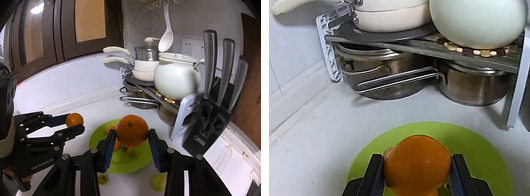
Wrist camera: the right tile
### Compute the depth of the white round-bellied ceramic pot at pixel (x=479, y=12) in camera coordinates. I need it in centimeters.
27.5 centimeters.

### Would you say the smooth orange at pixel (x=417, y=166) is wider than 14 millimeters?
Yes.

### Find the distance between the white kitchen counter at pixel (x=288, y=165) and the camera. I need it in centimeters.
32.7 centimeters.

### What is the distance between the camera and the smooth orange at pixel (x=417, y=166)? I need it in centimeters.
10.3 centimeters.

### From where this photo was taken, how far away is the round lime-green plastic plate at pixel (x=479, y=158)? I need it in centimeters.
31.5 centimeters.

